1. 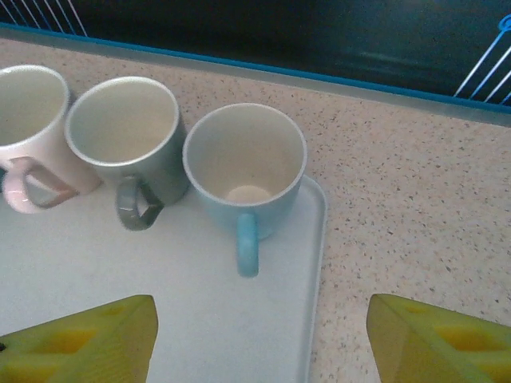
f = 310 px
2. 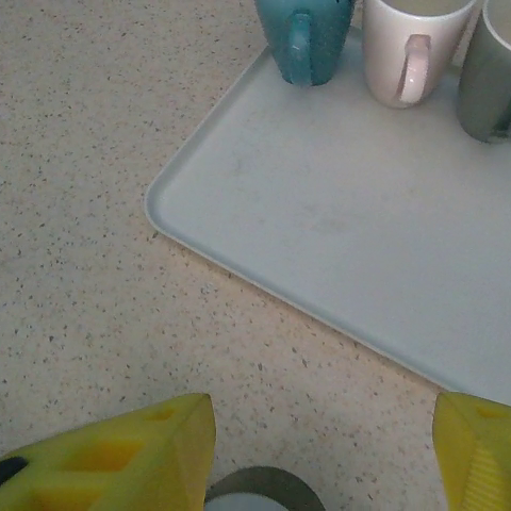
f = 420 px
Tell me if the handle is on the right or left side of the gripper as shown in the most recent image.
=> Right.
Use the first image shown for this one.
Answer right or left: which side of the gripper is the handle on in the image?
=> Left.
